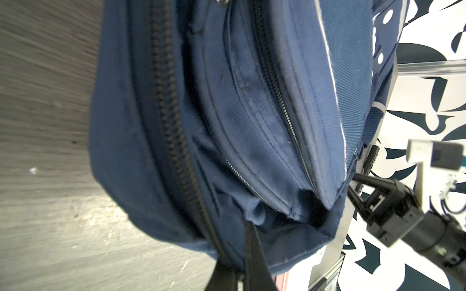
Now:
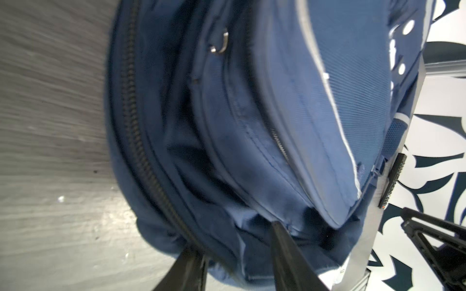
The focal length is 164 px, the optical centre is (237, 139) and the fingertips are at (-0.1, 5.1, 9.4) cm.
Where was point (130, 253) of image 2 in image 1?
[114, 233]
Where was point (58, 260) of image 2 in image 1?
[30, 240]
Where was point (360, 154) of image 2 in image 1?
[347, 136]
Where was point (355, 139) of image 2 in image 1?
[343, 120]
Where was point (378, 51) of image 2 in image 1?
[364, 33]
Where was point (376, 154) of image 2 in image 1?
[358, 137]
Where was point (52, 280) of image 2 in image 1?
[23, 261]
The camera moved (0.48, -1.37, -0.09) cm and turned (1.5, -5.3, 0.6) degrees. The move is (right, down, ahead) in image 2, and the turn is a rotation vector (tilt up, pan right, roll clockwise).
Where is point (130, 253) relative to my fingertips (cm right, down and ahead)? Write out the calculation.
Match in image 1: (114, 233)
Lens distortion: small
With the camera's turn undone = (114, 233) rotated by (-1.5, 5.3, -0.6) degrees = (136, 234)
Disparity in y = 234 - 253 = -19 px
Pixels from centre = 234 - 139 = 95 px
Depth = (focal length * move down - pixels from centre * move ahead) / disparity = (164 * (-1.37) - 95 * (-0.09)) / (-19) = (-224.68 - (-8.55)) / (-19) = -216.13 / (-19) = 11.4 cm
Right of the camera ~ -7.5 cm
Down from the camera ~ 7.4 cm
Offset = (right, down, depth) - fingertips = (-7.5, 7.4, 11.4) - (-0.1, 5.1, 9.4) = (-7.4, 2.3, 2.0) cm
Between the fingers? no
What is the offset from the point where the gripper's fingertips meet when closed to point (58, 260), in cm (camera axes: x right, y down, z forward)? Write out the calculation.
Match in image 1: (30, 240)
Lens distortion: small
With the camera's turn undone = (30, 240) rotated by (-1.5, 5.3, -0.6) degrees = (64, 237)
Disparity in y = 237 - 260 = -23 px
Pixels from centre = 237 - 139 = 98 px
Depth = (focal length * move down - pixels from centre * move ahead) / disparity = (164 * (-1.37) - 98 * (-0.09)) / (-23) = (-224.68 - (-8.82)) / (-23) = -215.86 / (-23) = 9.4 cm
Right of the camera ~ -10.3 cm
Down from the camera ~ 6.5 cm
Offset = (right, down, depth) - fingertips = (-10.3, 6.5, 9.4) - (-0.1, 5.1, 9.4) = (-10.2, 1.4, 0.0) cm
Between the fingers? no
